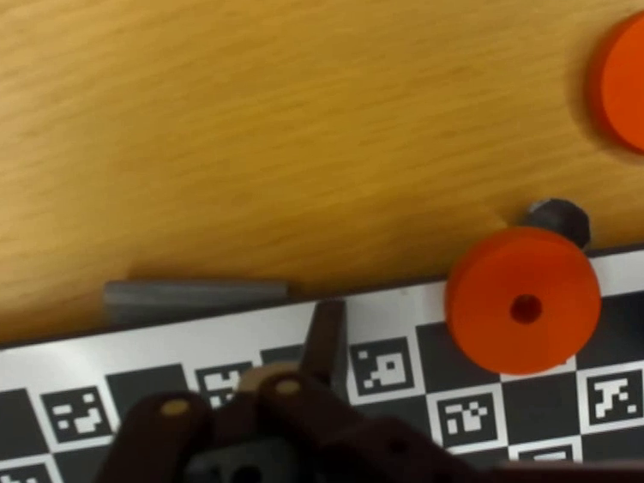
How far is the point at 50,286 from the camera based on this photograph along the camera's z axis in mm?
186

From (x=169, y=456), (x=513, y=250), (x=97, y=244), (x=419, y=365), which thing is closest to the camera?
(x=169, y=456)

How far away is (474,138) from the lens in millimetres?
166

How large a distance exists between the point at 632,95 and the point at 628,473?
0.10m

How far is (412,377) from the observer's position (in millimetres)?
163

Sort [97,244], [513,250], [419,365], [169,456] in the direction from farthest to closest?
1. [97,244]
2. [419,365]
3. [513,250]
4. [169,456]

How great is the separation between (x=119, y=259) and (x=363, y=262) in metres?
0.07

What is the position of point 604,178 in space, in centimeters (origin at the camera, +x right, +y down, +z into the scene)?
(7.8, -1.7, 16.5)

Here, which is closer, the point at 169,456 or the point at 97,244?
the point at 169,456

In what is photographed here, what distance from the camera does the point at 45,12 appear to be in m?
0.17

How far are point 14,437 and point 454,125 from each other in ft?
0.47

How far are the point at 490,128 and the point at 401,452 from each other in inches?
4.03

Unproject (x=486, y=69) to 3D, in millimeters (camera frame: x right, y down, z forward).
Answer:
(43, -45, 161)

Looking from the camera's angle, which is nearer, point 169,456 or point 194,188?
point 169,456

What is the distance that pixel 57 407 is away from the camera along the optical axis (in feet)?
0.57

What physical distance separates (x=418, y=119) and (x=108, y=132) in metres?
0.08

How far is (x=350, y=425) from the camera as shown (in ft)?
0.33

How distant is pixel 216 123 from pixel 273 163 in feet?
0.06

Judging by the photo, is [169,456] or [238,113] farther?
[238,113]

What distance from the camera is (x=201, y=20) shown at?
16.5 centimetres

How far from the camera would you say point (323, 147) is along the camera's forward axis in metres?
0.17

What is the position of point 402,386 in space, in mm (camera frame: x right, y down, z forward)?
(21, 38, 164)

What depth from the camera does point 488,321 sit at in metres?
0.14
